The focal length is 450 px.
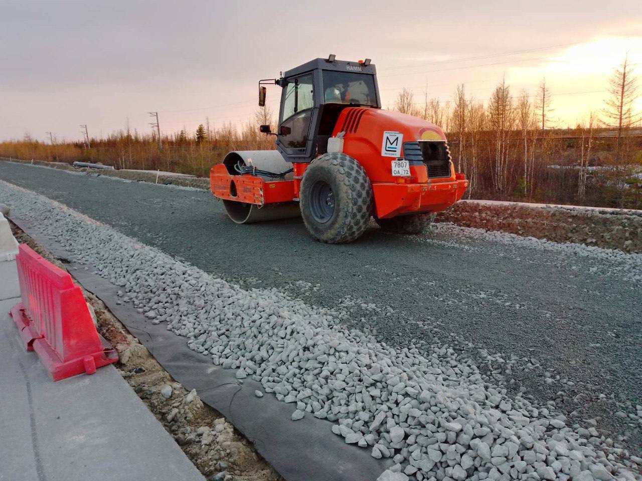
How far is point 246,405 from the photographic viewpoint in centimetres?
307

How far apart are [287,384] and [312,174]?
14.7 feet

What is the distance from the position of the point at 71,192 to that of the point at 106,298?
1305cm

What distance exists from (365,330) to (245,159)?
5565 mm

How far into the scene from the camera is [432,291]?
16.2 feet

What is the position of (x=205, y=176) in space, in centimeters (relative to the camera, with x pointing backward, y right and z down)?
(-2820, -720, -403)

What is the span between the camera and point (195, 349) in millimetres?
3920

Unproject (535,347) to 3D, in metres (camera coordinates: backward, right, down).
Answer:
(-3.65, 1.73, 0.87)

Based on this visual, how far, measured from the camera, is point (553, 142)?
2417 cm

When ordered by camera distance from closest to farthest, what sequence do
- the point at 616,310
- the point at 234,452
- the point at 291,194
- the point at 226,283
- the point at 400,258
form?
the point at 234,452 → the point at 616,310 → the point at 226,283 → the point at 400,258 → the point at 291,194

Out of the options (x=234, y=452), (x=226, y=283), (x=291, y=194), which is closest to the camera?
(x=234, y=452)

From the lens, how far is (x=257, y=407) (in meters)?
3.05

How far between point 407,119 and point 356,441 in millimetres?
5359

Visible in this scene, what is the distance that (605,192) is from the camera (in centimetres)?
1731

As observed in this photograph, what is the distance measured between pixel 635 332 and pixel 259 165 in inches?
260

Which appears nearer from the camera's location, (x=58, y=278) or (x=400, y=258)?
(x=58, y=278)

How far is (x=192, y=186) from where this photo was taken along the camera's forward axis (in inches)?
673

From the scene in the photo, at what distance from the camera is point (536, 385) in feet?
10.3

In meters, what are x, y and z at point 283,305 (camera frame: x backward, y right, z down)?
(-4.54, -0.38, 0.65)

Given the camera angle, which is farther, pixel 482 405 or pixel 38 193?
pixel 38 193

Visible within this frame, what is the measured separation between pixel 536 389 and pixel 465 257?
3.34 meters

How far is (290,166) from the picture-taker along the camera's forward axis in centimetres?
891

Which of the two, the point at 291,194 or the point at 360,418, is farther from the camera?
the point at 291,194
